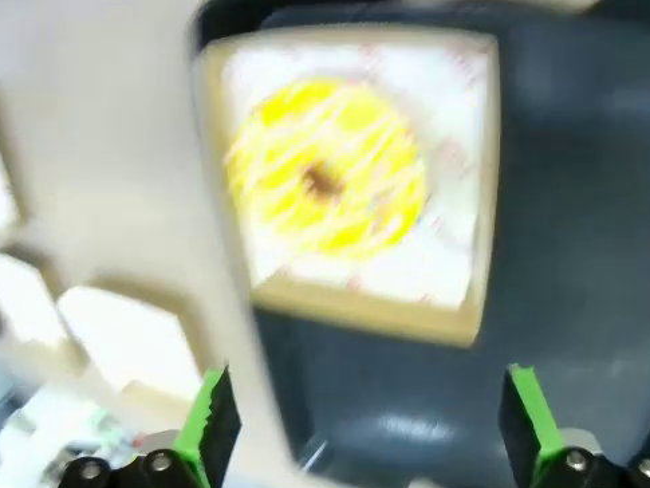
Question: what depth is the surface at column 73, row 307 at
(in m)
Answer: 0.394 metres.

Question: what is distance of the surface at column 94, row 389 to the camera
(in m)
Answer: 0.550 metres.

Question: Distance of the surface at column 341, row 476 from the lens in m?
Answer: 0.384 metres.

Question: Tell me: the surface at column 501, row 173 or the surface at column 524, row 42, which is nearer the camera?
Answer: The surface at column 524, row 42.

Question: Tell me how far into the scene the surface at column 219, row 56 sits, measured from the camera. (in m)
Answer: 0.209 metres.

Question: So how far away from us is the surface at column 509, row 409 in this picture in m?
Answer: 0.117 metres.

